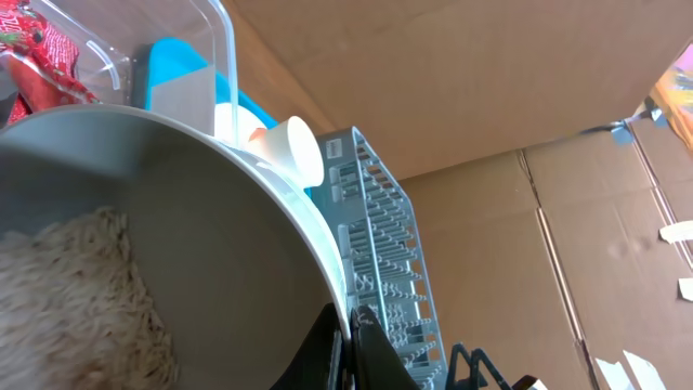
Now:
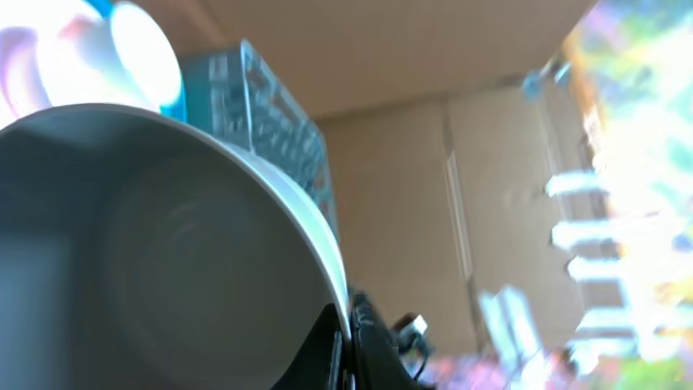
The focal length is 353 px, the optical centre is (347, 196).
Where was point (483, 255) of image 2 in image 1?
[595, 312]
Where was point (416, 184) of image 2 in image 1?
[508, 238]
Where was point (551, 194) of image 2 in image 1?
[671, 240]
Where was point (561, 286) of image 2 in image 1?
out of view
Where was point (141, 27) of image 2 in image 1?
[301, 133]
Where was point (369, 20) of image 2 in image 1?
[453, 91]
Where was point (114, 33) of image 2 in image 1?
[290, 141]
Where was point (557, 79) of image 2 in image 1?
[655, 117]
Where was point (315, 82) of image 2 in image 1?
[402, 149]
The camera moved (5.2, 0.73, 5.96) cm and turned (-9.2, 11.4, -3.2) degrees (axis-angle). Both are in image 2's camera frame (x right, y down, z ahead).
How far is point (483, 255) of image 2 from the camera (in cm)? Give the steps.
Same point in image 1: (595, 312)
Lens distortion: small
Without the rotation = (595, 312) rotated by (9.2, -11.4, 3.2) degrees = (491, 253)
Disparity in x = 491 - 483 = 8 px, too small to triangulate
Depth by eye ~ 101.7 cm
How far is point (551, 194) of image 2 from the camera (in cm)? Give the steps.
Same point in image 1: (671, 240)
Lens distortion: small
Without the rotation = (671, 240) rotated by (9.2, -11.4, 3.2) degrees = (557, 194)
Disparity in x = 557 - 551 = 6 px, too small to triangulate
Depth by eye ~ 100.1 cm
